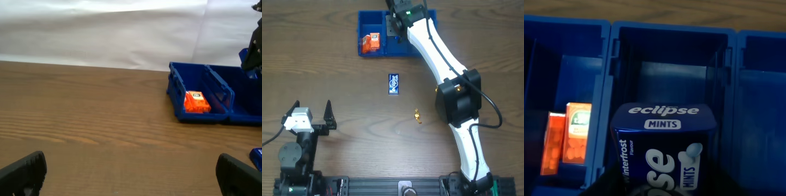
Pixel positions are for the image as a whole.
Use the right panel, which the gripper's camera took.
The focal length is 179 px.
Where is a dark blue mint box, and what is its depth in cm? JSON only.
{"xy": [661, 147], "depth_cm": 6.0}
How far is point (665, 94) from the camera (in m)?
0.21
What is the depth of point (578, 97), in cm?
21.7
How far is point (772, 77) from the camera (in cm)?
21.6
